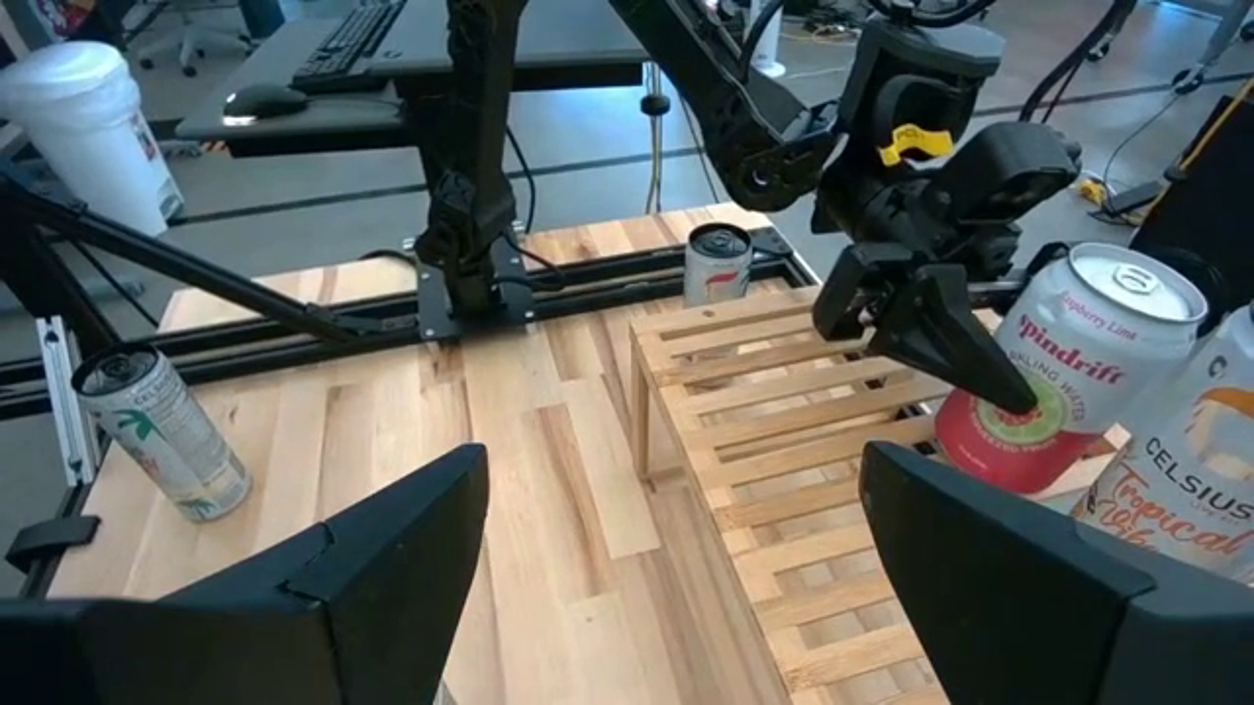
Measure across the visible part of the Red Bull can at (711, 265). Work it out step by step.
Actual size ≈ 5.5 cm
Opposite edges: (684, 265), (749, 265)
Size in the image = 749 − 684 = 65 px
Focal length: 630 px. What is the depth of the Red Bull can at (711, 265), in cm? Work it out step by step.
Distance from the camera = focal length × actual size ÷ size in the image = 630 × 5.5 ÷ 65 = 53.3 cm
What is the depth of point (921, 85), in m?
0.345
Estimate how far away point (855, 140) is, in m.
0.392
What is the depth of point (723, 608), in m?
0.465
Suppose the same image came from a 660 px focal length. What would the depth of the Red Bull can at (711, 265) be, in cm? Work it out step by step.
Distance from the camera = focal length × actual size ÷ size in the image = 660 × 5.5 ÷ 65 = 55.8 cm
